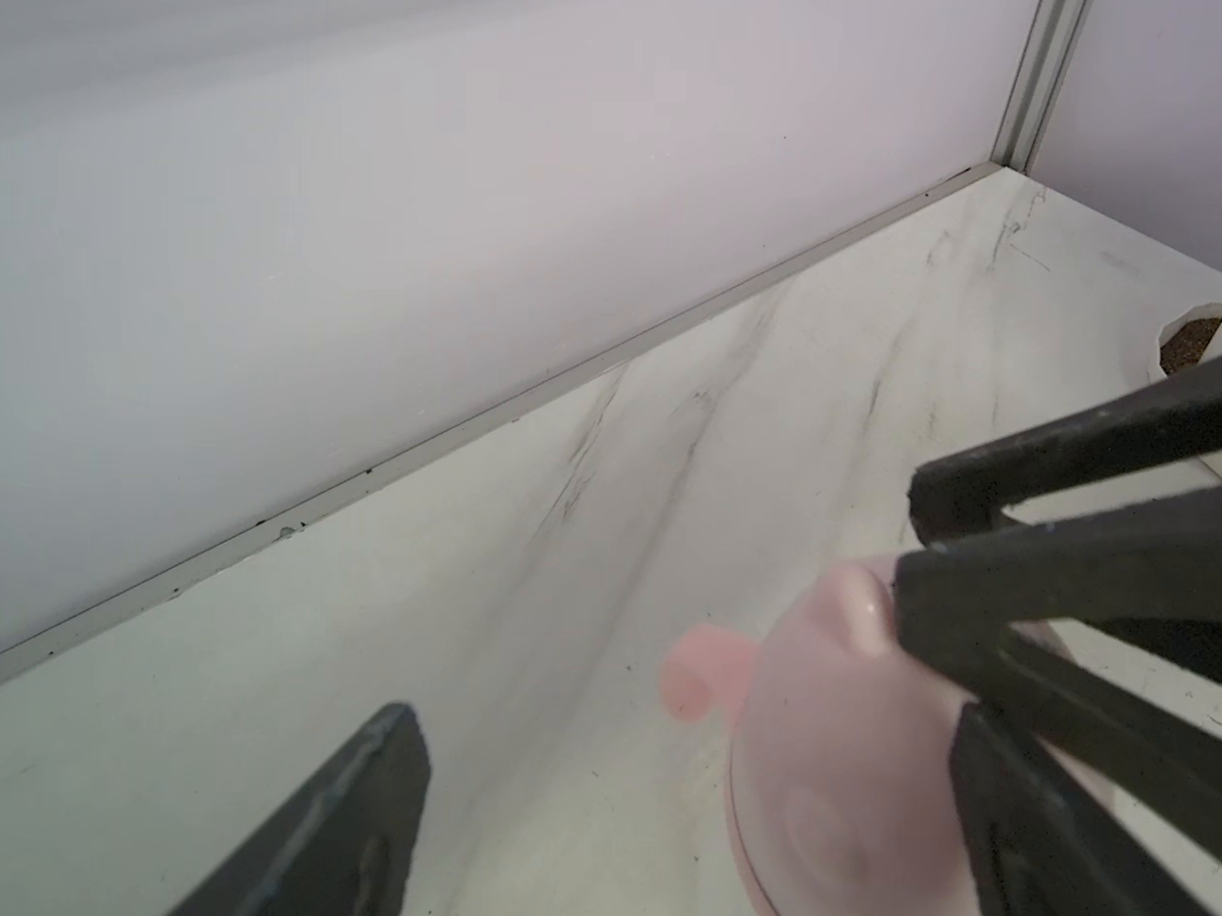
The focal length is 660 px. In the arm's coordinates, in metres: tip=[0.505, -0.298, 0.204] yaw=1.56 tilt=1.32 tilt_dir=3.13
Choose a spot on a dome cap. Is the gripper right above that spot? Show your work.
Dome cap: pixel (837, 795)
Where the gripper would land: below the picture
Error right in the picture ≈ 0.022 m
Error up in the picture ≈ -0.002 m
Picture right, in the arm's axes = (cos(yaw), sin(yaw)) = (cos(1.56), sin(1.56)) = (0.011, 1.000)
Picture up, in the arm's axes = (-sin(yaw), cos(yaw)) = (-1.000, 0.011)
Move = error right * picture right + error up * picture up = 0.022 * (0.011, 1.000) + (-0.002) * (-1.000, 0.011) = (0.002, 0.022) m
Goal = tip + move = (0.505, -0.298) + (0.002, 0.022) = (0.507, -0.276) m
Distance to move = sqrt(0.002^2 + 0.022^2) = 0.022 m
Lined up (within 0.02 m)? 0.022 >= 0.02, so no
